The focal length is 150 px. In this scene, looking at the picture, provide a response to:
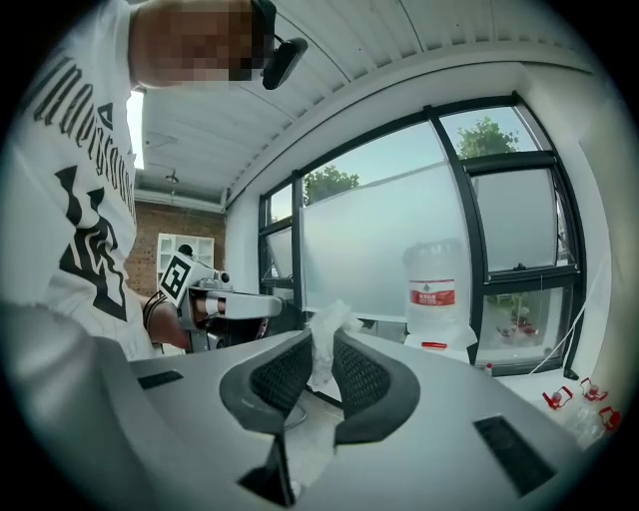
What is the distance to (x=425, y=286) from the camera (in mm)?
526

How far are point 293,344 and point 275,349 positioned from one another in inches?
0.55

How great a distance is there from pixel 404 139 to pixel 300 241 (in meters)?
1.576

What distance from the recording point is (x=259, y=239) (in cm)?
242.7

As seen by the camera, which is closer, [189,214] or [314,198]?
[314,198]

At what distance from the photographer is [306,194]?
188.9 centimetres

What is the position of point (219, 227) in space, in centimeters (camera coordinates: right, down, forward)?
(-222.9, -64.2, 288.7)

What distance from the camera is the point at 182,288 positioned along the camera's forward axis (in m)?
0.163

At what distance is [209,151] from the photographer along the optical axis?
60.44 inches

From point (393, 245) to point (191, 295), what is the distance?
1.284 meters

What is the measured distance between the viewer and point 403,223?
3.696 ft

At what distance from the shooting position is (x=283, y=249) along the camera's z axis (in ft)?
6.974

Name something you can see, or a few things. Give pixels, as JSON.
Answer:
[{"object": "large water bottle", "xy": [436, 290]}]

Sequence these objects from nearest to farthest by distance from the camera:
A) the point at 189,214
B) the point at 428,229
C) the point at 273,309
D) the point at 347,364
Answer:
the point at 347,364 < the point at 273,309 < the point at 428,229 < the point at 189,214

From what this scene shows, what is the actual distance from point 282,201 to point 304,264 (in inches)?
44.77

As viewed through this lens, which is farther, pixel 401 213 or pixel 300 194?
pixel 300 194

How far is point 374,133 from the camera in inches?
48.62

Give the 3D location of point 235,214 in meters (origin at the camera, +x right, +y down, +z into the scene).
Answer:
(-1.663, -0.817, 2.616)
